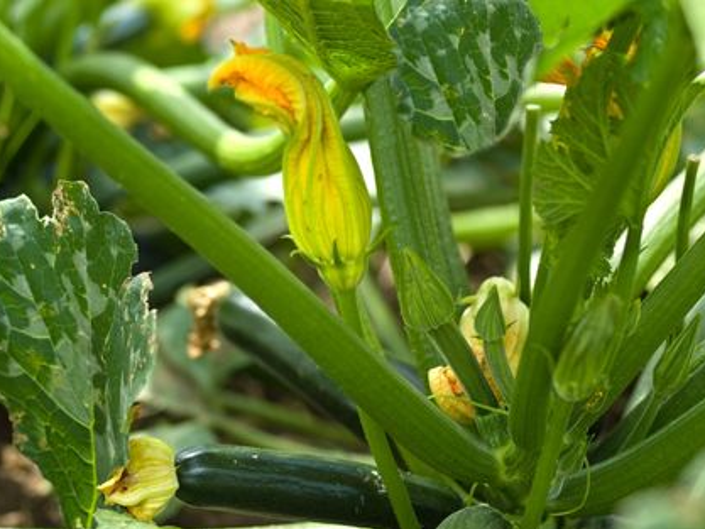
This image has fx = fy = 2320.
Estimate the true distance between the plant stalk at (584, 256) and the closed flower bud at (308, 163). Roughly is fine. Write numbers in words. nineteen centimetres
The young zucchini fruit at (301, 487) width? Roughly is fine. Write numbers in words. three centimetres
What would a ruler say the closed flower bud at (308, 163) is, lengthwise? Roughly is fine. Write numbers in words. thirteen centimetres
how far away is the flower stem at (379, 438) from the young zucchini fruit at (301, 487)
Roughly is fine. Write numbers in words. six centimetres
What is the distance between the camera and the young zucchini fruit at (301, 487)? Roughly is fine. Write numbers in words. one hundred twenty-four centimetres
